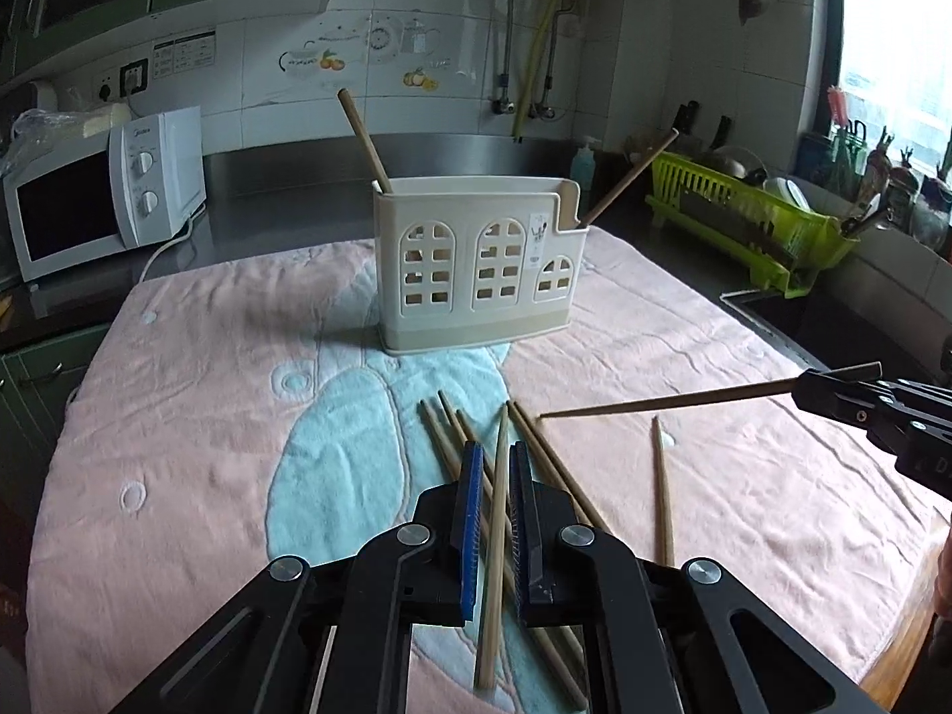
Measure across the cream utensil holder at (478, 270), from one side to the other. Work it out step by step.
Real size ≈ 15.9 cm
Edge pixels: (478, 176), (485, 346)
Size in pixels = √((485 - 478)² + (346 - 176)²) = 170 px
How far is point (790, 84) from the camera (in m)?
0.692
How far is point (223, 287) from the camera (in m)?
0.430
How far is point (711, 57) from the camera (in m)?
0.868
